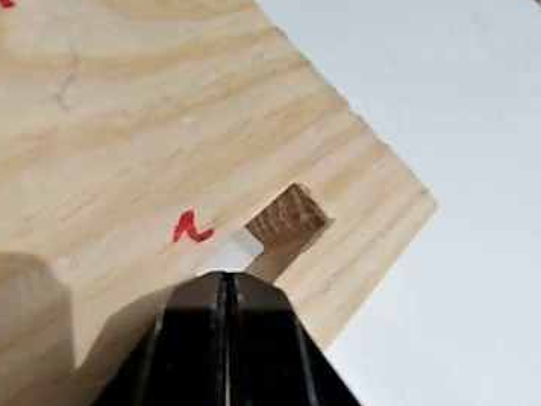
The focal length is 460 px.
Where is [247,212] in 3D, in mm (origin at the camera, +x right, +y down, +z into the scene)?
(-6, 2, 111)

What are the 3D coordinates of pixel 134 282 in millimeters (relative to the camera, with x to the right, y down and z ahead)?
(-28, 16, 90)

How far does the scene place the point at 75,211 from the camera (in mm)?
92

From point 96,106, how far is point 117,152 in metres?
0.012

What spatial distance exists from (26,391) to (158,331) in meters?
0.026

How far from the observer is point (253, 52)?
132 millimetres

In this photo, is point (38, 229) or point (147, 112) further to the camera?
point (147, 112)

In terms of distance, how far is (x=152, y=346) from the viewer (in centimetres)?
6.8

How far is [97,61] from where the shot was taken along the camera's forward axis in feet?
0.356

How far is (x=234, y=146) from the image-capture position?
11.8 cm

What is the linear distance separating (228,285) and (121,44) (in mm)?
65

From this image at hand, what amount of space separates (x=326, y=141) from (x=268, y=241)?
3.3 cm

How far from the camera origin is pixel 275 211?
4.82 inches

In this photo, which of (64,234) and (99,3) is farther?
(99,3)

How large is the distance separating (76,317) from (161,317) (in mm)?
20

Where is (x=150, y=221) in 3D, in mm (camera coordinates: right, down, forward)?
(-26, 4, 99)

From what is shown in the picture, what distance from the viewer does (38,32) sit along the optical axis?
10.3 cm

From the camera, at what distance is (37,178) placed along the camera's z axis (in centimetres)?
9.0

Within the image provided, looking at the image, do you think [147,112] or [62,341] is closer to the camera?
[62,341]

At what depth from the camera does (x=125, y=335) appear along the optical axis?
0.083 m
